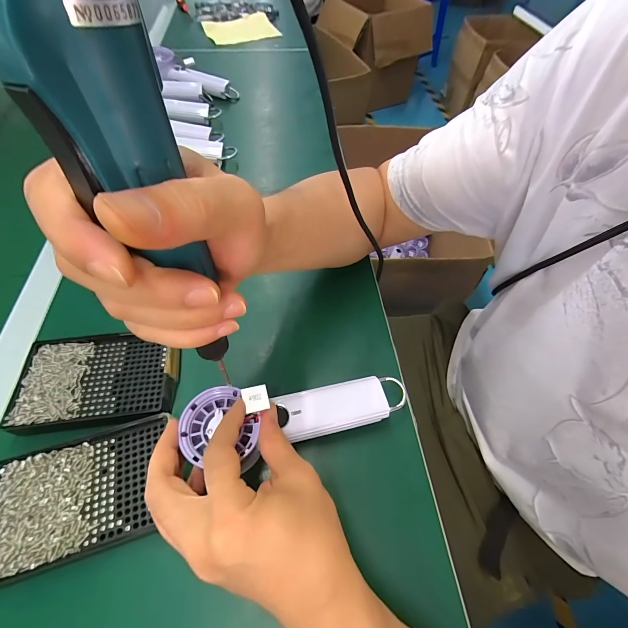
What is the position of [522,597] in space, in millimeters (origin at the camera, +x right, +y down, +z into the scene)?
(239, 325, 359)

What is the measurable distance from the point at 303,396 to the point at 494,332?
213 millimetres

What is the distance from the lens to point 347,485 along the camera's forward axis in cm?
28.2

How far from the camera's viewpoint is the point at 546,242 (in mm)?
250

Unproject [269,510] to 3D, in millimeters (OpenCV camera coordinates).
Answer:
(-25, 111, 177)

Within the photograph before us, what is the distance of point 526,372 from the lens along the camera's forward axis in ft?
1.00

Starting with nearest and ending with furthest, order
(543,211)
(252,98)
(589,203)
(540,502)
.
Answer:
(589,203)
(543,211)
(540,502)
(252,98)

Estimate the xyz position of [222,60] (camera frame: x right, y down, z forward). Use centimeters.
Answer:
(-22.6, -62.5, 77.2)

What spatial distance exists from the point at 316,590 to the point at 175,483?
106 mm

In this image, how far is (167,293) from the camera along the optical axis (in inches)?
5.16

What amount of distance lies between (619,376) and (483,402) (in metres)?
0.15

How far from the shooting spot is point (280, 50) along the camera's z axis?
830 millimetres

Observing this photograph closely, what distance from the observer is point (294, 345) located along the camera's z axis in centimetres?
38.8

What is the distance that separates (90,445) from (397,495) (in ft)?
0.89

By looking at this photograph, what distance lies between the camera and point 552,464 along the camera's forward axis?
282mm

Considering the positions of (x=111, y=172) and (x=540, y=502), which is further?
(x=540, y=502)

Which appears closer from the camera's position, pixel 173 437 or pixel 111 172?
pixel 111 172

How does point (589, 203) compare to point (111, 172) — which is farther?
point (589, 203)

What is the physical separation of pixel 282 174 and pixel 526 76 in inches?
15.66

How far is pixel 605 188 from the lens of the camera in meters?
0.20

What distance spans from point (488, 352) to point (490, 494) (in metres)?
0.19

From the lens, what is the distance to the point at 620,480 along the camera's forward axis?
0.22 metres

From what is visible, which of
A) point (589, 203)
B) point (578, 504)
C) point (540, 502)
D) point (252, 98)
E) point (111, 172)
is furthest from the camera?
point (252, 98)
